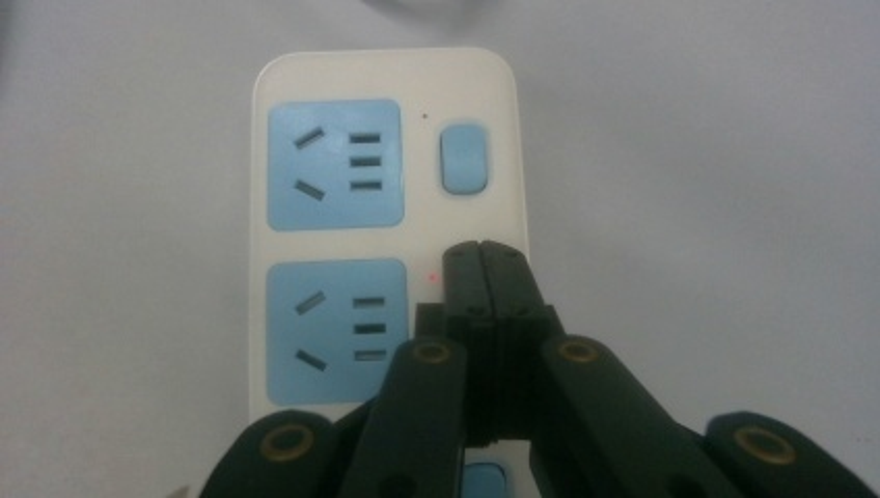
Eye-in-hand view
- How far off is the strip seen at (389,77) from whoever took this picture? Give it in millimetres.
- 119 millimetres
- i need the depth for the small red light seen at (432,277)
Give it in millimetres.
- 112 millimetres
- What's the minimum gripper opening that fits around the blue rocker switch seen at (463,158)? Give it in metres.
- 0.01 metres
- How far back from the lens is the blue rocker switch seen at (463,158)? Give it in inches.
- 5 inches
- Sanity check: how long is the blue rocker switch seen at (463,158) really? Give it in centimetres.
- 2 centimetres
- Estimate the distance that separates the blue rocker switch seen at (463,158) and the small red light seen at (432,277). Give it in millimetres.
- 31 millimetres
